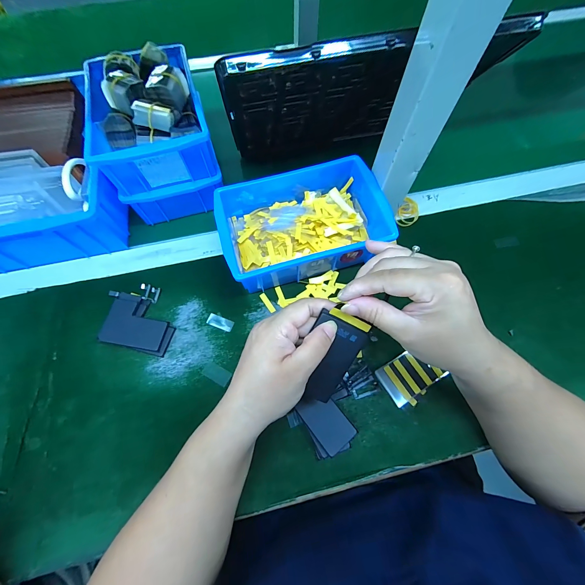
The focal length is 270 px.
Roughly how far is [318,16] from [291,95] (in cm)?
41.7

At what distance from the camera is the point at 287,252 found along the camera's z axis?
34.1 cm

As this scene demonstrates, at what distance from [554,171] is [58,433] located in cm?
76.9

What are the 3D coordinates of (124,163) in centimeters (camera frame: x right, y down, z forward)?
(-18.9, -14.5, 29.8)

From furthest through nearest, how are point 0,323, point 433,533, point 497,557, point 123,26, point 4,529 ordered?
point 123,26 → point 0,323 → point 4,529 → point 433,533 → point 497,557

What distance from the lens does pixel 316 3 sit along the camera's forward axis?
0.50m

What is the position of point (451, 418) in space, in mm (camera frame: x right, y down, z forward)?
(173, 137, 287)

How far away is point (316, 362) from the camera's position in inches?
8.05

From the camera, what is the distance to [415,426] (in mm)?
285

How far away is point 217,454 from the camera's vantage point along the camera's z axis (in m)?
0.19

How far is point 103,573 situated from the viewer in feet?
0.65

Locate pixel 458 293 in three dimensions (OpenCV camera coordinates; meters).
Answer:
(0.108, 0.000, 0.173)

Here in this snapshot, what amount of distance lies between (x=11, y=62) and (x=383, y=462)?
0.98 m

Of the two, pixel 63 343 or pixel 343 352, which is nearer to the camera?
pixel 343 352

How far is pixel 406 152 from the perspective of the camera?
0.28 m

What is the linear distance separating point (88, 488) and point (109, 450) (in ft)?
0.11

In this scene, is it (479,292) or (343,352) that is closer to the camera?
(343,352)

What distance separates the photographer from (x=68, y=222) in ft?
1.00

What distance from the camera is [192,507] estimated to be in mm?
190

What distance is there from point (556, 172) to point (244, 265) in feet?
1.70

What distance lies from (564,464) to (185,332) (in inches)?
14.91

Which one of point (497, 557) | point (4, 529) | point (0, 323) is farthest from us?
point (0, 323)

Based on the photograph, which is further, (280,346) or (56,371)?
(56,371)
